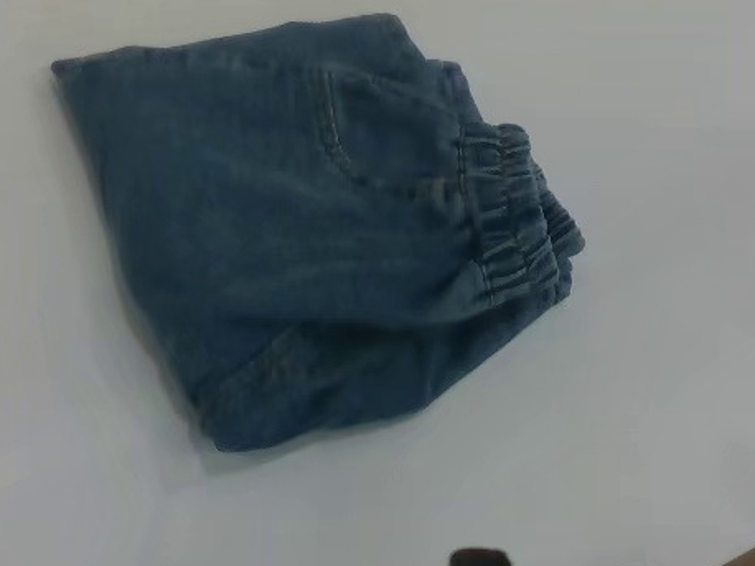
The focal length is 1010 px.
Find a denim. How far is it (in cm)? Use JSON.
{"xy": [335, 240], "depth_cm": 55.3}
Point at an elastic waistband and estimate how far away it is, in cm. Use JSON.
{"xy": [529, 238], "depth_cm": 56.3}
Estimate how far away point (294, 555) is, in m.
0.518
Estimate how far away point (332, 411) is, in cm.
53.0
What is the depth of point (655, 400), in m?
0.632
